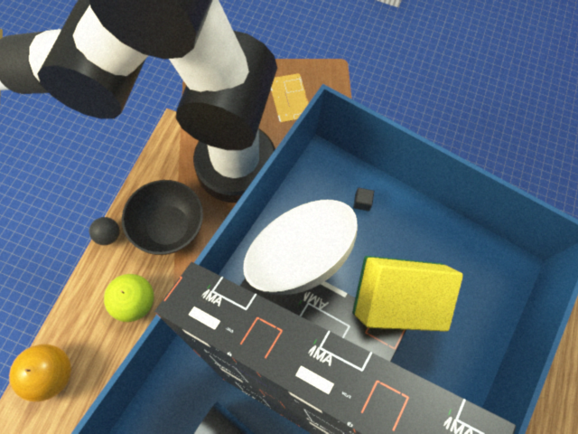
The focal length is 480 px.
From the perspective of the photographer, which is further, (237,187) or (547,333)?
(237,187)

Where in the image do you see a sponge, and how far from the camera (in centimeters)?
[406,294], 52.7 centimeters

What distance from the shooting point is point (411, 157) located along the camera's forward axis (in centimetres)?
67.6

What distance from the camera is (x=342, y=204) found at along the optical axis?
574 millimetres

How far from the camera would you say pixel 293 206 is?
2.351 ft

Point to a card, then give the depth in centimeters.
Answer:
(289, 97), 79.0 centimeters

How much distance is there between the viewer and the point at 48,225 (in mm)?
1463

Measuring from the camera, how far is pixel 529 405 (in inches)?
20.41

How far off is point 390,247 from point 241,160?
24.8 cm

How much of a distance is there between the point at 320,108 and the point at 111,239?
1.130 ft

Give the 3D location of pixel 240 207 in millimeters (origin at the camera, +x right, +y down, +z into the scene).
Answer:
(-59, -12, 589)

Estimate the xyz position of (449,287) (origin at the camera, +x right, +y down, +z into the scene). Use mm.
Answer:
(180, 79, 543)

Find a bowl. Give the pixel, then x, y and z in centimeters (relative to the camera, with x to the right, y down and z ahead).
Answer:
[162, 217], at (-18.3, 0.1, 69.9)

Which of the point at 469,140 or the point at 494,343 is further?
the point at 469,140

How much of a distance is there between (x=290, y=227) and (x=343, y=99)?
0.620 feet

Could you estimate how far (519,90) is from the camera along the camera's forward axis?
1738mm

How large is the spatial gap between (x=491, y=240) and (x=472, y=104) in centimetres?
113.8

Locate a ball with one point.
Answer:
(104,231)

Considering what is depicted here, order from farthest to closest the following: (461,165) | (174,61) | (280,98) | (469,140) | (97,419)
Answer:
(469,140) → (280,98) → (461,165) → (97,419) → (174,61)

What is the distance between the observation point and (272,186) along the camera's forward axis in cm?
68.4

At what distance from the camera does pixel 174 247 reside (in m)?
0.675
